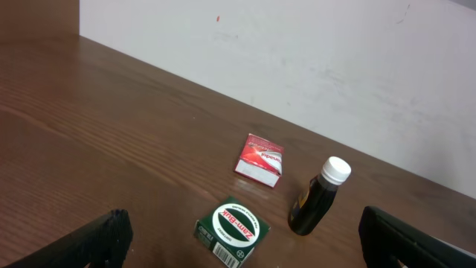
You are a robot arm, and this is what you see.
The fingertips would draw level with the dark bottle after a forward move of 0.159 m.
The fingertips would draw level with the green Zam-Buk box at pixel (230,231) after a forward move of 0.115 m.
The fingertips would draw level with the red box at pixel (258,166) after a forward move of 0.237 m.
The fingertips would draw level with the white cap after a forward move of 0.161 m.
For pointing at the green Zam-Buk box at pixel (230,231), the required shift in the wrist image is down.
The side-to-side move that centers the gripper on the green Zam-Buk box at pixel (230,231) is 0.009 m left.
